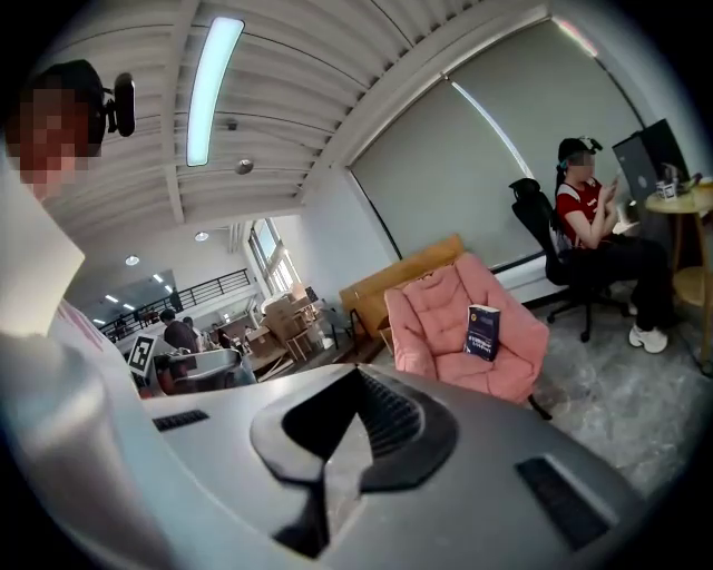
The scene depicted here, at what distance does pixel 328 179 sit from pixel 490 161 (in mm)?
2104

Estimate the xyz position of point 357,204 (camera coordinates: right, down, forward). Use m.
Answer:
(0.027, -1.039, 2.112)

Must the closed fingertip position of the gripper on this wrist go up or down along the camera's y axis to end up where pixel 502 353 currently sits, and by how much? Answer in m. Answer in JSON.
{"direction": "down", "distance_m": 0.261}

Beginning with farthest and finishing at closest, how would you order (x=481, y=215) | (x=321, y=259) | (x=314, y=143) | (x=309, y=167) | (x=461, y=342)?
(x=321, y=259)
(x=309, y=167)
(x=314, y=143)
(x=481, y=215)
(x=461, y=342)

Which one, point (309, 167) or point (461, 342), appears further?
point (309, 167)

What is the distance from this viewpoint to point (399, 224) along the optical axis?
201.7 cm

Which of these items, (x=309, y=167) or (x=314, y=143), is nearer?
(x=314, y=143)

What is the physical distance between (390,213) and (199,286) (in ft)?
22.228

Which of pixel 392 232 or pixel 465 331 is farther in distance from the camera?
pixel 392 232

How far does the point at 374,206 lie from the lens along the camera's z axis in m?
2.172

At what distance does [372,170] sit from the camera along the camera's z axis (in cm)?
200.7

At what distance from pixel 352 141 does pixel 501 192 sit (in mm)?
1816

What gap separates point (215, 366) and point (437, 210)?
6.709ft

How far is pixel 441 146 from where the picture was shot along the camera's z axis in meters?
1.362

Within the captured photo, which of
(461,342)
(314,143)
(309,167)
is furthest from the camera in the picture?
(309,167)

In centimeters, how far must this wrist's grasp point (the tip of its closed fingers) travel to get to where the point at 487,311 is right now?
82.9

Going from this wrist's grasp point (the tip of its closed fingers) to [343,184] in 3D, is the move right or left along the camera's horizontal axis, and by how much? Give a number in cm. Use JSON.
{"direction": "left", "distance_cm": 15.1}

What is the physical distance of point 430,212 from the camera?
170.6cm

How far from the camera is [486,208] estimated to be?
1313 mm

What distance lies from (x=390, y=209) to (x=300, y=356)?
259.3 centimetres

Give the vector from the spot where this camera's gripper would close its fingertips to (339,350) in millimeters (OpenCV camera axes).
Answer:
(-228, 956, 2290)

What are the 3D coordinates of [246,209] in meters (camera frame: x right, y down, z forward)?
(-1.611, -1.083, 2.142)

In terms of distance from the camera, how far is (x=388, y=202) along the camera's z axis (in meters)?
2.020

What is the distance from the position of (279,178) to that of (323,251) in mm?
1366

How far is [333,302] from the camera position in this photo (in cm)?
312.4

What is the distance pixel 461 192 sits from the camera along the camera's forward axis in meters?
1.414

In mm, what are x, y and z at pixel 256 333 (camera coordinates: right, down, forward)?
(-1912, 995, 2936)
